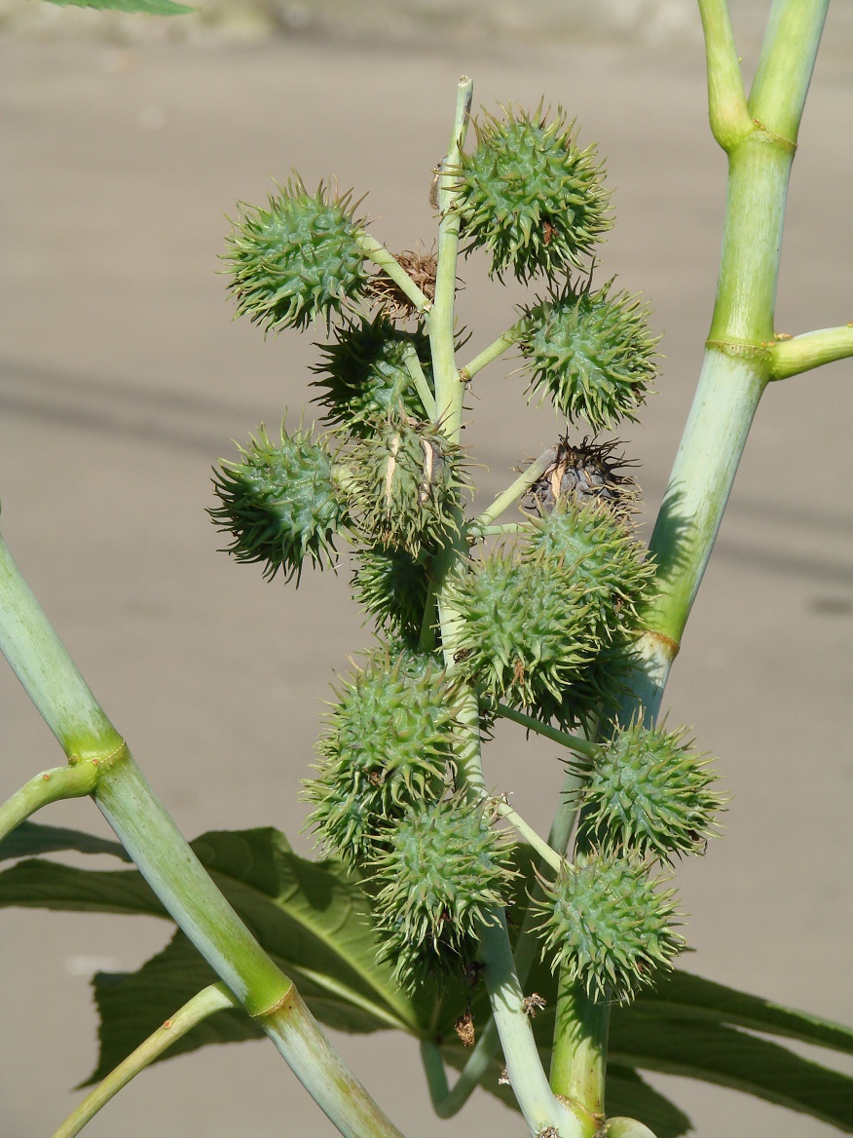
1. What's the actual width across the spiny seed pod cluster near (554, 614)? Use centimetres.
Around 3.2 centimeters.
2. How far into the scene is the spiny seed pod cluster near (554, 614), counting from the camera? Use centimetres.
Around 33.0 centimeters.
